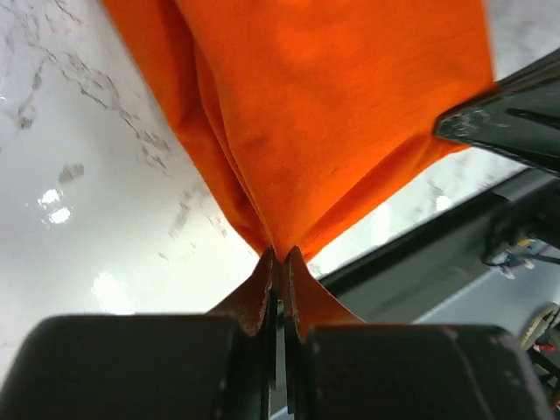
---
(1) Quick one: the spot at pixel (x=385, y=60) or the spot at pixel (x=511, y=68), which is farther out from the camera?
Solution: spot at pixel (x=511, y=68)
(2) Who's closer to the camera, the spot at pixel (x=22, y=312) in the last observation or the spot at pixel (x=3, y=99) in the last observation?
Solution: spot at pixel (x=3, y=99) in the last observation
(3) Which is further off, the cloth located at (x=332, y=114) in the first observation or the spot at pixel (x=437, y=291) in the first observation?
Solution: spot at pixel (x=437, y=291) in the first observation
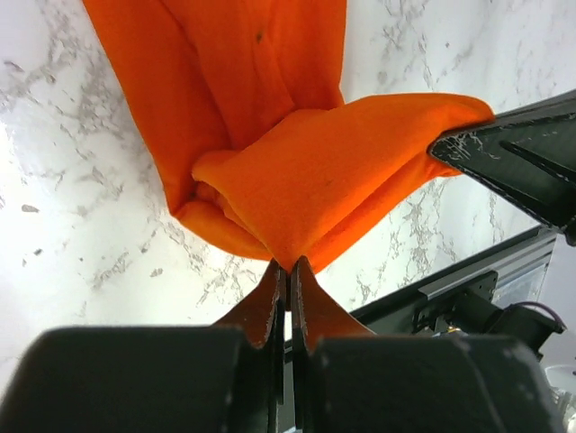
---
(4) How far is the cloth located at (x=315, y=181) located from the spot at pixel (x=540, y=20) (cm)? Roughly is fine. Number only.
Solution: 49
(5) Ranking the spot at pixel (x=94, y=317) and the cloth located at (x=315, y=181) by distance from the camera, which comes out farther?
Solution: spot at pixel (x=94, y=317)
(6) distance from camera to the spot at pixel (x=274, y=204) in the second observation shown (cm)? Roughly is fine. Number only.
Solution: 15
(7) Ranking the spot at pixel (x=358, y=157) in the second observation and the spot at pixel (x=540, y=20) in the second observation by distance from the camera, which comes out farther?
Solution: spot at pixel (x=540, y=20) in the second observation
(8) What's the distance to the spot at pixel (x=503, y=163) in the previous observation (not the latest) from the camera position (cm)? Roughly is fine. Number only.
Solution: 32
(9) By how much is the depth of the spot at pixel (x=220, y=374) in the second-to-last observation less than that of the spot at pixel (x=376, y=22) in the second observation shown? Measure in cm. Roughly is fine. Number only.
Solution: 30
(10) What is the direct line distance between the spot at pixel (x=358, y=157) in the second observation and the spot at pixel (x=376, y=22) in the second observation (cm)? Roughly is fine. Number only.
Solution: 23
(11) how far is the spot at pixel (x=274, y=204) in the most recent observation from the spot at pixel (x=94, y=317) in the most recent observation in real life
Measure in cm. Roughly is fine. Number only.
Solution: 22
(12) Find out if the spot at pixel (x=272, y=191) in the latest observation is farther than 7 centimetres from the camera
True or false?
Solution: true
